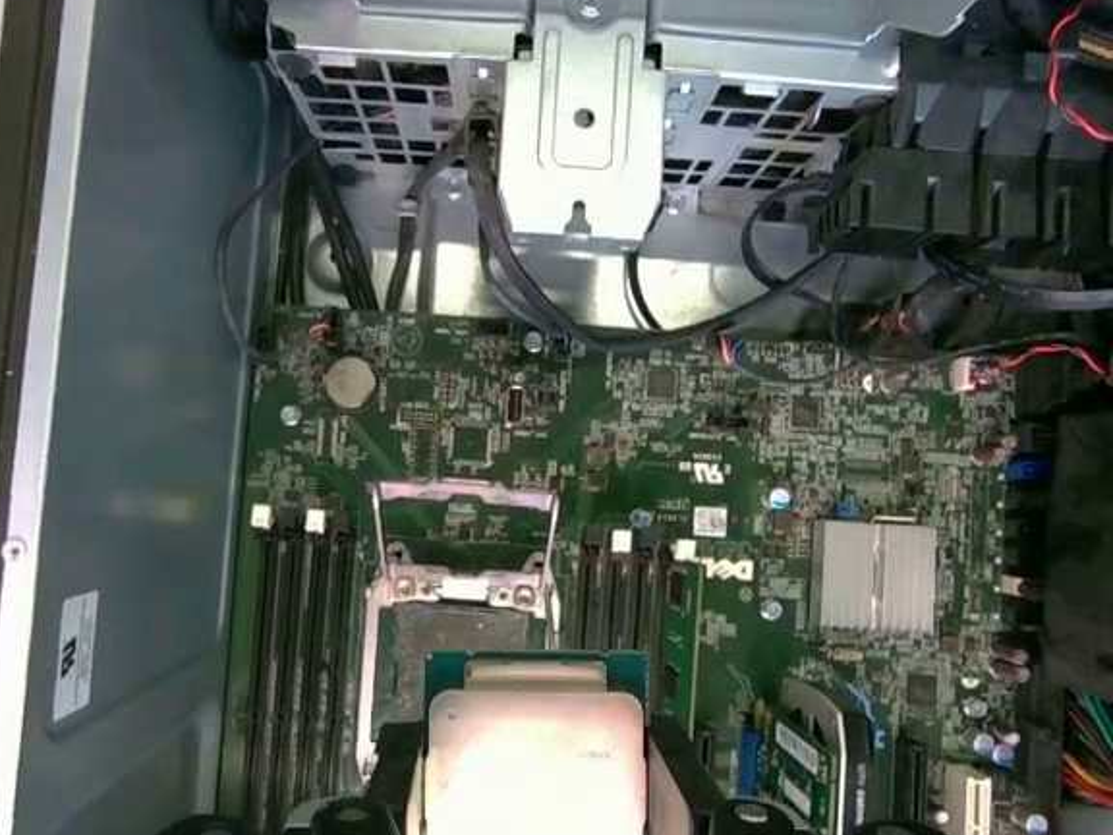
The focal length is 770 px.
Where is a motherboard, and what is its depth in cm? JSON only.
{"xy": [470, 486], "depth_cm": 30.3}
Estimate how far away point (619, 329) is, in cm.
30.5
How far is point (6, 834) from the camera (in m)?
0.151
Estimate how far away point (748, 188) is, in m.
0.315
